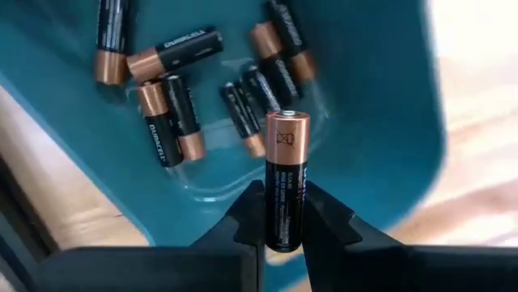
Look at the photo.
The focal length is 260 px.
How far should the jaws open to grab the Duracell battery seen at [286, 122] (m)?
0.013m
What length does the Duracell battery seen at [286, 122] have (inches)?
1.9in
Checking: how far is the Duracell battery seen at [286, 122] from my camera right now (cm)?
7.9cm
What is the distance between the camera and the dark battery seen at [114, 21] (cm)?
12.6cm
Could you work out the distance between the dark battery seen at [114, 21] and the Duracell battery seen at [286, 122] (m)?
0.107m
